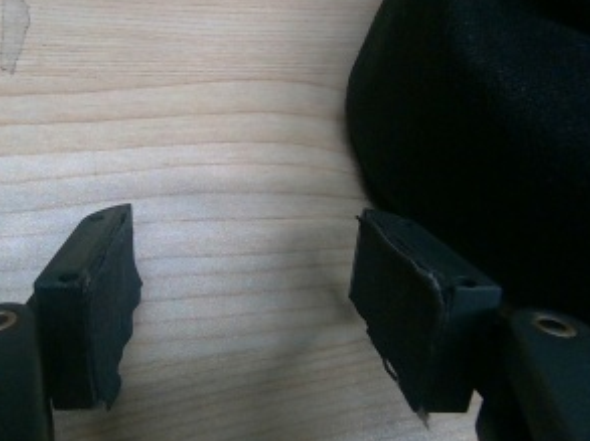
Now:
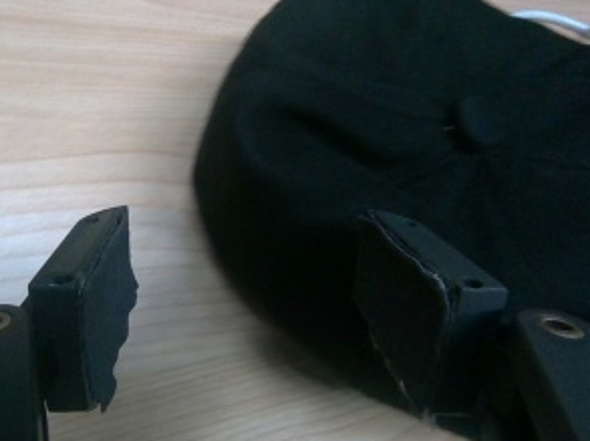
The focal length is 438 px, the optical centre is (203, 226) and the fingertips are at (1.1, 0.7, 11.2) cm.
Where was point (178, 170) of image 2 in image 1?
[320, 101]
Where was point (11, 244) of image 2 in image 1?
[122, 183]
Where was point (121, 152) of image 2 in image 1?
[252, 78]
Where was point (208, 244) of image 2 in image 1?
[362, 193]
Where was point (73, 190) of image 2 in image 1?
[195, 122]
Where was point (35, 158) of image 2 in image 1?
[149, 84]
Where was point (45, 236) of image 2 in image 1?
[160, 175]
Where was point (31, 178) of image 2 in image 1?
[145, 107]
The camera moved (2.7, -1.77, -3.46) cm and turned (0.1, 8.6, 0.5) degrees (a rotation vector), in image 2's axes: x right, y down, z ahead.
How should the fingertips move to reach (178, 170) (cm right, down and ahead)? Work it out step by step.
Same point in image 1: (320, 101)
Lens distortion: small
Without the rotation = (320, 101) rotated by (-0.1, -8.6, -0.5) degrees = (251, 105)
Shift in x = 251 − 178 = 73 px
Pixels from centre = 251 − 203 = 48 px
Depth = (focal length × move right − pixels from centre × move ahead) / shift = (438 × 2.7 − 48 × (-3.46)) / 73 = (1182.6 − (-166.08)) / 73 = 1348.68 / 73 = 18.5 cm
Right of the camera = (x − centre x) × depth / focal length = (178 − 203) × 18.5 / 438 = -1.1 cm
Down from the camera = (y − centre y) × depth / focal length = (170 − 226) × 18.5 / 438 = -2.4 cm
Offset = (right, down, depth) − fingertips = (-1.1, -2.4, 18.5) − (1.1, 0.7, 11.2) = (-2.2, -3.1, 7.3) cm
If I closed now, would that point be between the fingertips? no
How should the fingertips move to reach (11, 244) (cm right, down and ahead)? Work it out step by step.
Same point in image 1: (122, 183)
Lens distortion: small
Without the rotation = (122, 183) rotated by (-0.1, -8.6, -0.5) degrees = (51, 183)
Shift in y = 183 − 244 = -61 px
Pixels from centre = 183 − 226 = -43 px
Depth = (focal length × move down − pixels from centre × move ahead) / shift = (438 × (-1.77) − (-43) × (-3.46)) / (-61) = (-775.26 − 148.78) / (-61) = -924.04 / (-61) = 15.1 cm
Right of the camera = (x − centre x) × depth / focal length = (11 − 203) × 15.1 / 438 = -6.6 cm
Down from the camera = (y − centre y) × depth / focal length = (244 − 226) × 15.1 / 438 = 0.6 cm
Offset = (right, down, depth) − fingertips = (-6.6, 0.6, 15.1) − (1.1, 0.7, 11.2) = (-7.7, -0.1, 3.9) cm
If I closed now, would that point be between the fingertips? no
